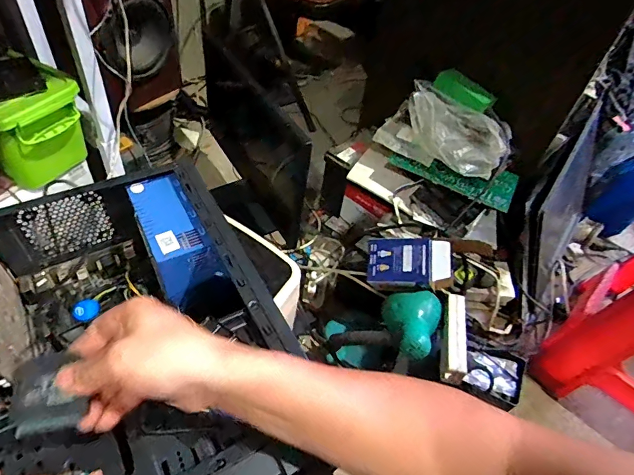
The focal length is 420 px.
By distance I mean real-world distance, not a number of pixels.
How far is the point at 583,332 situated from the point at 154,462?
788 mm

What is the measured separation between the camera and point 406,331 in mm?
738

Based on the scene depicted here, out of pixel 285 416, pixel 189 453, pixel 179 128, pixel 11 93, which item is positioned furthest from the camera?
pixel 179 128

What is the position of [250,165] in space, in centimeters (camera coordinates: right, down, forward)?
(-21.3, -23.0, 131.4)

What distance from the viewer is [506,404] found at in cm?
70.9

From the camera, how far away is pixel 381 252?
806mm

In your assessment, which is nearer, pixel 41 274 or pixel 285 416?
pixel 285 416

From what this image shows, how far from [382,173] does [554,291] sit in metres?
0.494

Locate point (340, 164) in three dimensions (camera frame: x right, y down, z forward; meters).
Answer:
(0.056, -0.185, 1.055)

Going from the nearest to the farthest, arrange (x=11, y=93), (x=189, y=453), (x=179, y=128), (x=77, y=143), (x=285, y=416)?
(x=285, y=416) < (x=189, y=453) < (x=11, y=93) < (x=77, y=143) < (x=179, y=128)

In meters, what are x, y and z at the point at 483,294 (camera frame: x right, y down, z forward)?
(0.329, 0.113, 0.851)

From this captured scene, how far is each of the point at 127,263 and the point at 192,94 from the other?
38.66 inches

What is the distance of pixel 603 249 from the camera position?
1051 mm

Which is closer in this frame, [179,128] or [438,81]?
[438,81]

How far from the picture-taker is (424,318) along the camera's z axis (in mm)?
762

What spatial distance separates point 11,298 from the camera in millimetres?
519

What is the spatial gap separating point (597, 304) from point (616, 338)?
24.2 centimetres

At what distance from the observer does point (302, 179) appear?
123.2cm

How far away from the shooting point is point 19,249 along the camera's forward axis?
519 millimetres

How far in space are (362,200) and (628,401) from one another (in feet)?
2.132

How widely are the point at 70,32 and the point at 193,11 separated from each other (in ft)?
2.394

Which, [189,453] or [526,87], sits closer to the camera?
[189,453]

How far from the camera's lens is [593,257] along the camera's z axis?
104.5 centimetres
